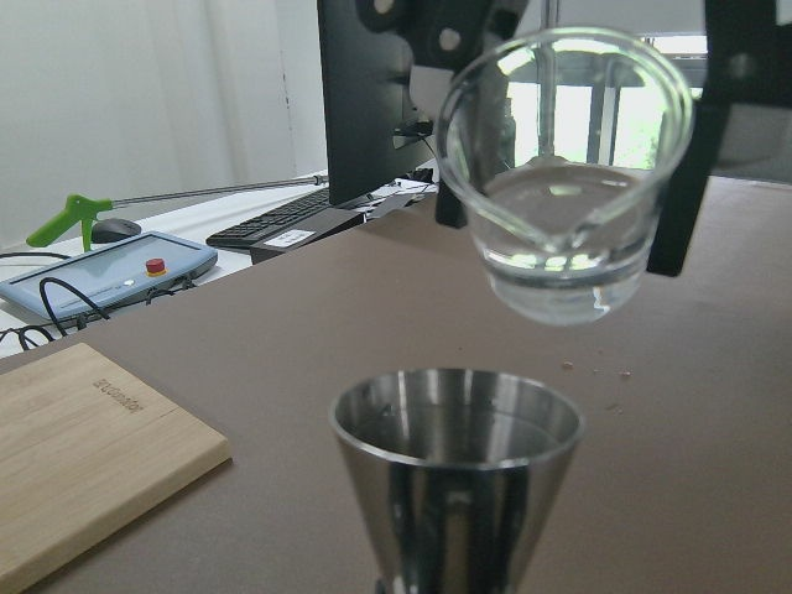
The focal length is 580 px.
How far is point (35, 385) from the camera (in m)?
0.485
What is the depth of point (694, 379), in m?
0.478
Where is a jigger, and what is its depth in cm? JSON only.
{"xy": [458, 454], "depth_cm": 12.4}
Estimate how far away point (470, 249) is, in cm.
77.4
